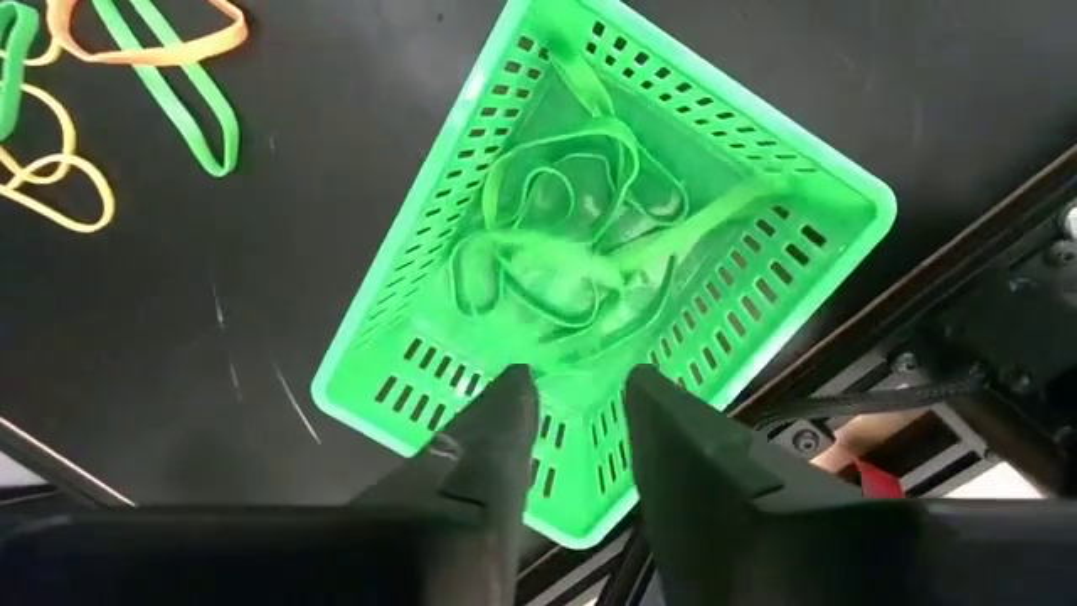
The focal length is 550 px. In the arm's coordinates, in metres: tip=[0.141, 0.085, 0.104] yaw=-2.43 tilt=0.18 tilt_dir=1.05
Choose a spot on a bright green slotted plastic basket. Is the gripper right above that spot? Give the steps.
Bright green slotted plastic basket: pixel (791, 160)
Going straight down, the gripper lands at: (611, 235)
Error right in the picture ≈ 0.048 m
Error up in the picture ≈ 0.036 m
Picture right, in the arm's axes = (cos(yaw), sin(yaw)) = (cos(-2.43), sin(-2.43)) = (-0.757, -0.653)
Picture up, in the arm's axes = (-sin(yaw), cos(yaw)) = (0.653, -0.757)
Move = error right × picture right + error up × picture up = 0.048 × (-0.757, -0.653) + 0.036 × (0.653, -0.757) = (-0.013, -0.059) m
New position = tip + move = (0.141, 0.085) + (-0.013, -0.059) = (0.128, 0.026) m
Distance to move = √((-0.013)² + (-0.059)²) = 0.060 m
Lined up (within 0.02 m)? 0.060 ≥ 0.02, so no
